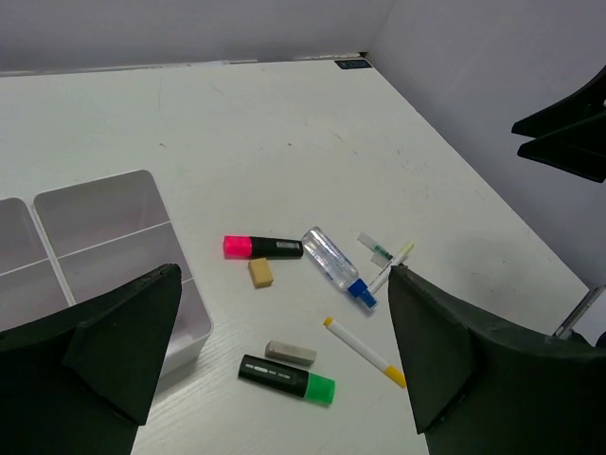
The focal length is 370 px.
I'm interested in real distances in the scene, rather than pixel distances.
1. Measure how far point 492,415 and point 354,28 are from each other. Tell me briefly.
About 94.8cm.
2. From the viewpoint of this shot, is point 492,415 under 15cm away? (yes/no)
yes
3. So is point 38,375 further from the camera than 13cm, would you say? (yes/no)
no
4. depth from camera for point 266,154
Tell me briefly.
Its depth is about 59.2cm.
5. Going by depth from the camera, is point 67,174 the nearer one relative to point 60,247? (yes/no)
no
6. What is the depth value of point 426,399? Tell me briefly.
Its depth is about 10.5cm.
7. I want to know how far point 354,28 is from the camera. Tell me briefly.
Roughly 86.3cm from the viewpoint.
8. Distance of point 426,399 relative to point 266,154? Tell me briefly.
52.2cm or so.
